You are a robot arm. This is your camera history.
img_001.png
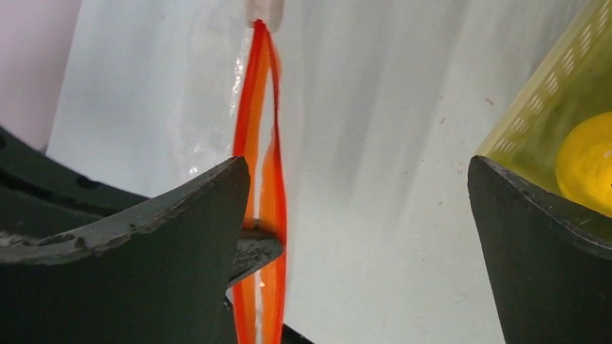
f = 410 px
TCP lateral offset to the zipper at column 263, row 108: Left by 36 mm.
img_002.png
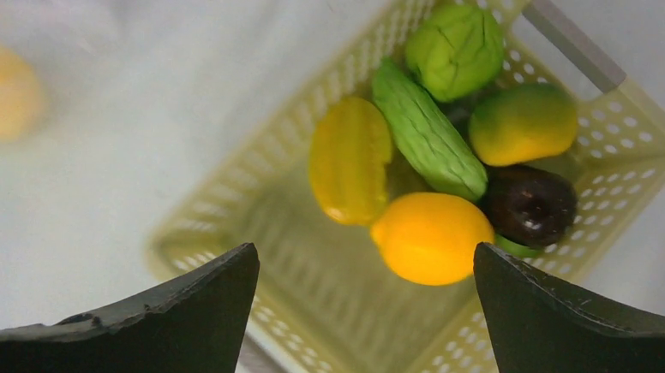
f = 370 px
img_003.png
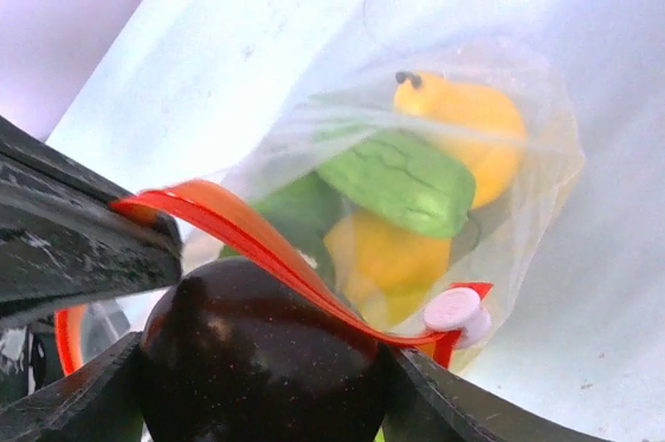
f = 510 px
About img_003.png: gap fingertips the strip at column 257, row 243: 48 mm.
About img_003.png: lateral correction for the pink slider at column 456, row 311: Right.
